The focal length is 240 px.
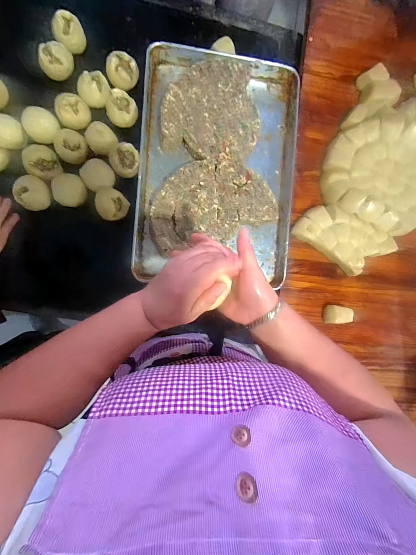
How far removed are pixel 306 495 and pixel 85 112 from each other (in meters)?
0.795

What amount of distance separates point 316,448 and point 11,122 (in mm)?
839

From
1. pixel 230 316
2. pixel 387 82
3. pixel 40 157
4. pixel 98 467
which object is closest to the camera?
pixel 98 467

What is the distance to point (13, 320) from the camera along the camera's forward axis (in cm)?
116.0

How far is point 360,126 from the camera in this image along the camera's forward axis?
0.615 meters

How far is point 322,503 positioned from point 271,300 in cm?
20.5

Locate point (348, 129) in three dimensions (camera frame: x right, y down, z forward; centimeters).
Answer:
(38.0, -39.9, 63.6)

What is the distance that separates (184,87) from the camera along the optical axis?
0.596 metres

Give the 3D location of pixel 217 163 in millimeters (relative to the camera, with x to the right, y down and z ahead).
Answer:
(23, -290, 601)

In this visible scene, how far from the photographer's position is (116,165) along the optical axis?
58.4 cm

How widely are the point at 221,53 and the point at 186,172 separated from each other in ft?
1.113

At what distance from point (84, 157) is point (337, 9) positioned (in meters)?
0.825

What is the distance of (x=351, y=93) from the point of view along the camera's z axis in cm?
67.8

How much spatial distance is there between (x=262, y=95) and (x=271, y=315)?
0.668m

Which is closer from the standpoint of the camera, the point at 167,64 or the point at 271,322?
the point at 271,322

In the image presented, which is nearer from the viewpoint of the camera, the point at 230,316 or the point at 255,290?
the point at 255,290

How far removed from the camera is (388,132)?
0.606 m

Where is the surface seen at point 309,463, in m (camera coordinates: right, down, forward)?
(0.078, 0.144, 0.182)

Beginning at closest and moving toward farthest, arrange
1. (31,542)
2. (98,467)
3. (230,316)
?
(31,542), (98,467), (230,316)

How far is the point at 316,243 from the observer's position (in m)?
0.616

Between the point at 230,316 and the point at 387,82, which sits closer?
the point at 230,316

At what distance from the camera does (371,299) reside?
0.671 metres

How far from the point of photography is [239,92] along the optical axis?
60.8cm
